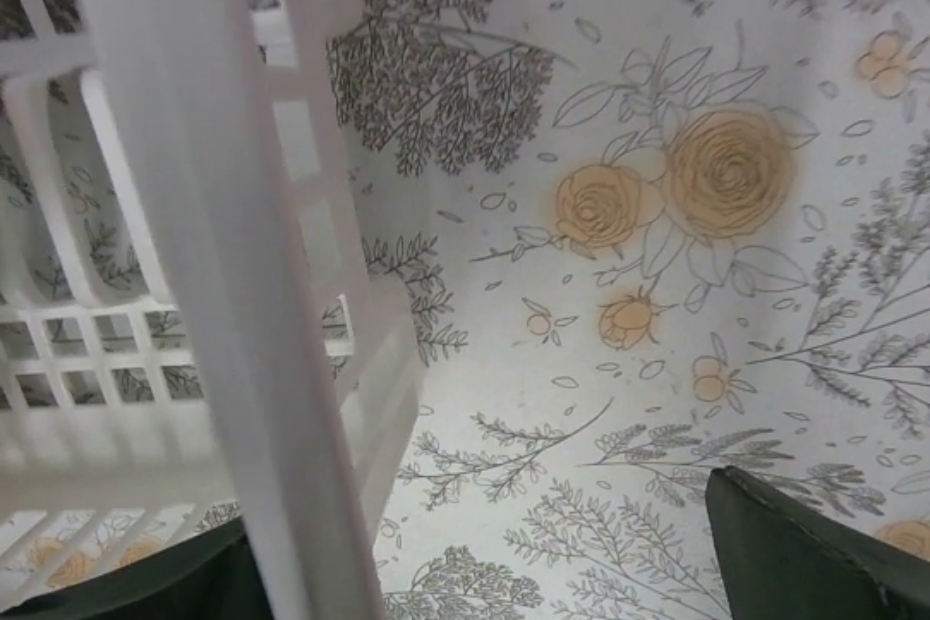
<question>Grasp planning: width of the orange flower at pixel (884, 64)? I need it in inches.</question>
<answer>0.6 inches.</answer>
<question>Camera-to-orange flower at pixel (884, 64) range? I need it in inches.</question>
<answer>7.6 inches.</answer>
